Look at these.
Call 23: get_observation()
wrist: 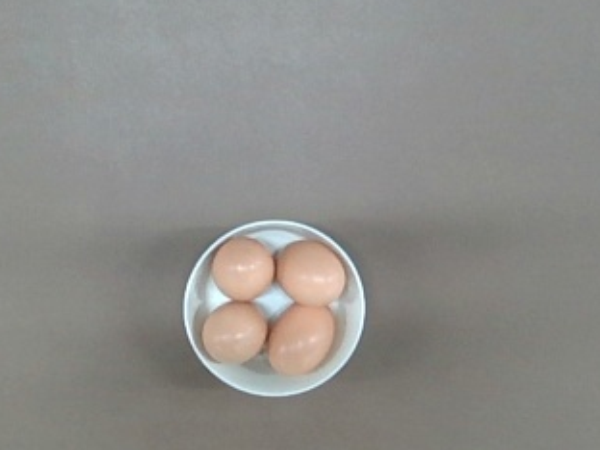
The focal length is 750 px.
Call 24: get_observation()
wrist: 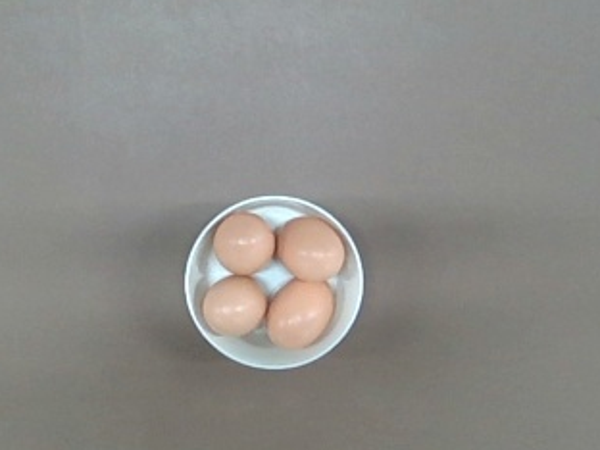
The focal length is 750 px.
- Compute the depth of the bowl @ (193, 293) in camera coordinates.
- 50.5 centimetres
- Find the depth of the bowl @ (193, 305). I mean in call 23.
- 49.9 centimetres
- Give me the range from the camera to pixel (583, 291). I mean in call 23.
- 55.5 centimetres
